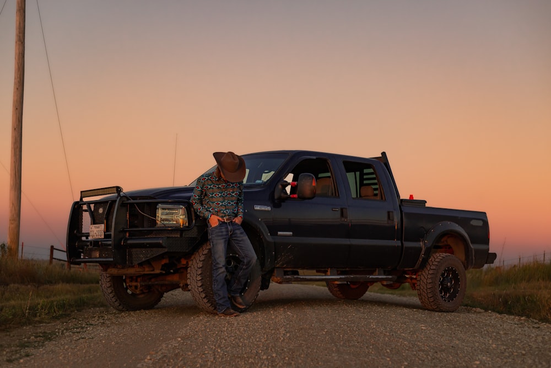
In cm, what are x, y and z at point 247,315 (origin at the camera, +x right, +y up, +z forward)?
(-34, -157, 741)

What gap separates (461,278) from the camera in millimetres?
9859

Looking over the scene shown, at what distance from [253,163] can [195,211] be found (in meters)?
1.61

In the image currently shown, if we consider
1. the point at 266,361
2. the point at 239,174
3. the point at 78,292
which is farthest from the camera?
the point at 78,292

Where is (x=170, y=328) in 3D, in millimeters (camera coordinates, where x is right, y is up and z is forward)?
(-1182, -1619, 6953)

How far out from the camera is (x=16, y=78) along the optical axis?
16.4 metres

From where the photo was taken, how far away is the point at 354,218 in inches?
346

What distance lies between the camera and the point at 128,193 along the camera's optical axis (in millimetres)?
7746

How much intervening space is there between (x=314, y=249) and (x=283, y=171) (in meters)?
1.14

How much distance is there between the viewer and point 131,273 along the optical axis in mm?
7699

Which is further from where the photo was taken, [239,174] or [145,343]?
[239,174]

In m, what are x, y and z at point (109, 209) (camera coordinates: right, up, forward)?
(-2.07, -0.32, 7.73)

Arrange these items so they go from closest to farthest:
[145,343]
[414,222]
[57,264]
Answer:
[145,343] → [414,222] → [57,264]

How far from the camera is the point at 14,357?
5891 millimetres

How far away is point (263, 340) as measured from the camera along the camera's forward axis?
5902 millimetres

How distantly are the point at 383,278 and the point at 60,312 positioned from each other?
4.78 metres

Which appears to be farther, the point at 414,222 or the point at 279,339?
the point at 414,222

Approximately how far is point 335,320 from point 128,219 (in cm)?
274

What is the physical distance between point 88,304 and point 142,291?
1.81 meters

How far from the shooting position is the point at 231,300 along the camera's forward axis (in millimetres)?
7613

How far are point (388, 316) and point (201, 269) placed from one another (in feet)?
8.41

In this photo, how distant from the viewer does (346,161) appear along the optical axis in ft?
30.0

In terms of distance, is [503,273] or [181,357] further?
[503,273]
